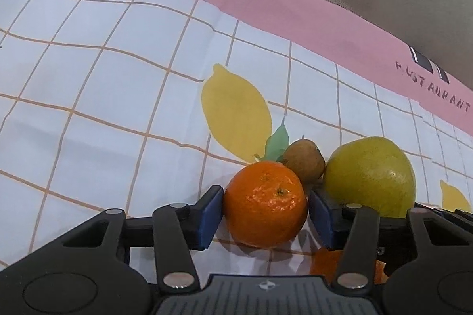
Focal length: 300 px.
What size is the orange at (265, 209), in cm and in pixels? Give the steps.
Physical size ≈ 4.1 cm
Opposite edges: (252, 164), (276, 245)
Size in the image = √((276 - 252)² + (245 - 164)²) = 84 px
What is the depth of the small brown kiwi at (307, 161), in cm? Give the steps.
Physical size ≈ 2.6 cm
Opposite edges: (290, 145), (321, 175)
Size in the image = √((321 - 290)² + (175 - 145)²) = 43 px
Depth = focal length × physical size / size in the image = 300 × 2.6 / 43 = 18.1 cm
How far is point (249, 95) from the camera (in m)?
0.200
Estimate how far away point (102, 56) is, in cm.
16.7
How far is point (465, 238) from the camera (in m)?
0.069
